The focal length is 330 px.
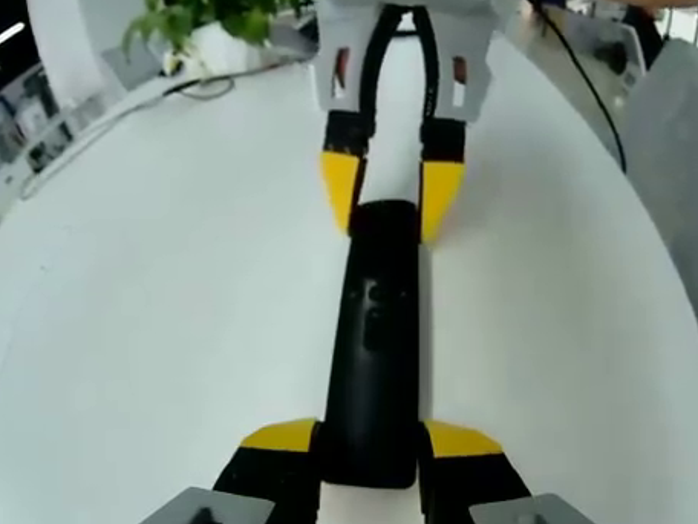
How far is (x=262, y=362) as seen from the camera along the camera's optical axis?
0.527 ft

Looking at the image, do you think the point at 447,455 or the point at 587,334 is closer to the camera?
the point at 447,455

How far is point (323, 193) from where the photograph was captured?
24.3 cm

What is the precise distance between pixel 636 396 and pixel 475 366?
0.10 meters

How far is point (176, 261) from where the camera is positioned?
0.22m

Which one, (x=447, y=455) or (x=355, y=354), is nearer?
(x=447, y=455)

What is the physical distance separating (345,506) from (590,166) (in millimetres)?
316

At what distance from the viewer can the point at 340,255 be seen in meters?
0.20

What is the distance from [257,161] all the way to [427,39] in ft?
0.67

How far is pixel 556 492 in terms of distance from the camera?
93 millimetres

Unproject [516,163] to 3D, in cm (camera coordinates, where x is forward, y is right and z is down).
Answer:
(24.0, 14.0, -8.4)

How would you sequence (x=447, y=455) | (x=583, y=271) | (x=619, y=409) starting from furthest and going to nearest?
(x=583, y=271) > (x=619, y=409) > (x=447, y=455)

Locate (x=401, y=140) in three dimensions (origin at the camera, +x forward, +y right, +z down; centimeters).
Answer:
(28.1, 4.7, -11.1)

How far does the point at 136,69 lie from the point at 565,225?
2.12m

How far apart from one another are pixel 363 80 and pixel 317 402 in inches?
6.27

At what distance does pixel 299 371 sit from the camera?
0.507 ft

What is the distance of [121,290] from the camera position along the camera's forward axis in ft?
0.69

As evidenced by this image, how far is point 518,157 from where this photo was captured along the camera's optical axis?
245 mm

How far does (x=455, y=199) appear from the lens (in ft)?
0.71

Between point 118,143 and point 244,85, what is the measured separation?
0.26 metres

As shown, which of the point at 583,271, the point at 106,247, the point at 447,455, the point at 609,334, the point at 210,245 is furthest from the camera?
the point at 106,247

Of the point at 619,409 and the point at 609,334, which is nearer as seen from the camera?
the point at 619,409

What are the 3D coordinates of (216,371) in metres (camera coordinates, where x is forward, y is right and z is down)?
(0.160, -0.073, 0.059)
